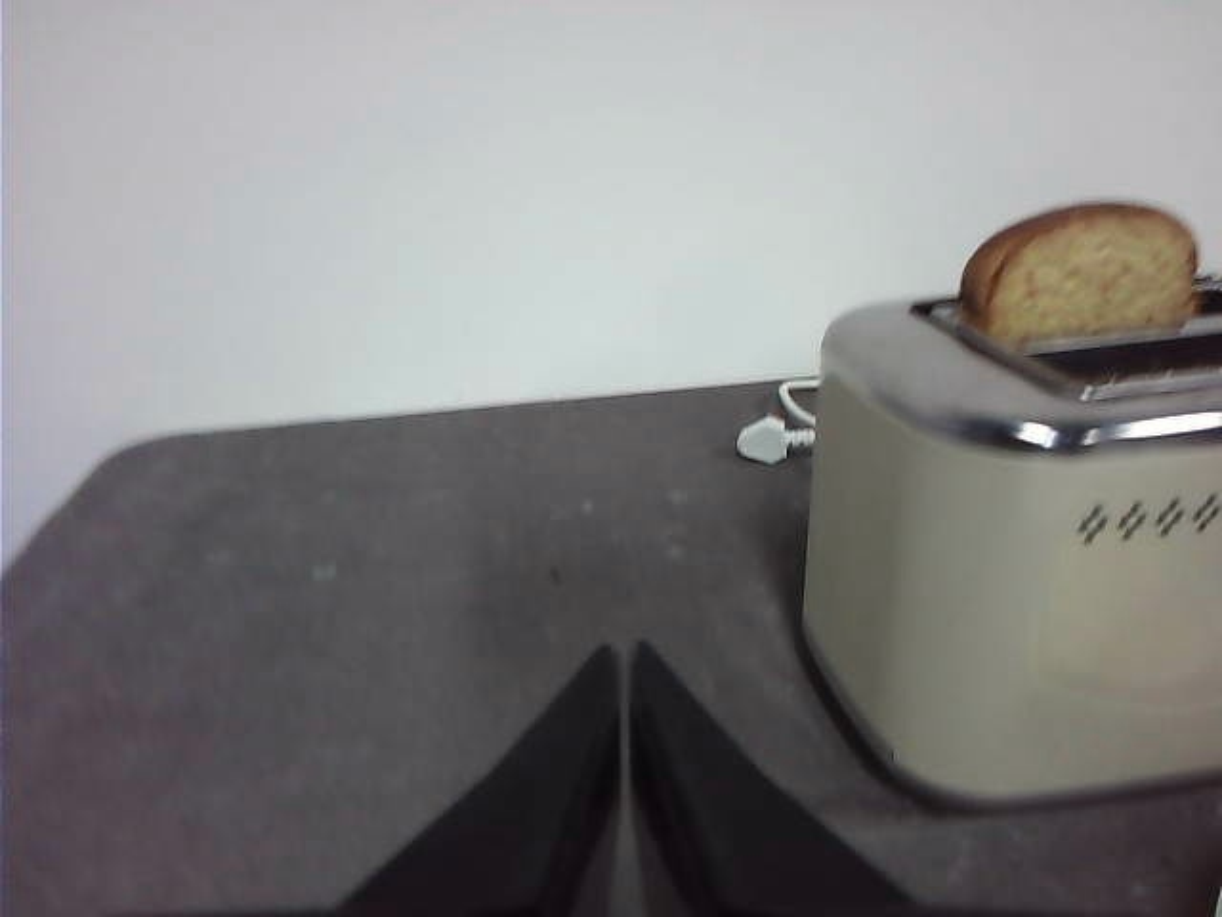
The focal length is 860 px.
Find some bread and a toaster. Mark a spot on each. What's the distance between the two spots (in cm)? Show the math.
Bread: at (1089, 268), depth: about 36.1 cm
Toaster: at (1012, 606), depth: about 30.0 cm
Offset across the image: about 14.2 cm
Depth offset = 36.1 - 30.0 = 6.1 cm
Distance = sqrt(offset across the image^2 + depth offset^2) = sqrt(14.2^2 + 6.1^2) = 15.5 cm
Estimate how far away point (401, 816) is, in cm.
37.6
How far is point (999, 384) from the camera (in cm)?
30.1
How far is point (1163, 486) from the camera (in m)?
0.28
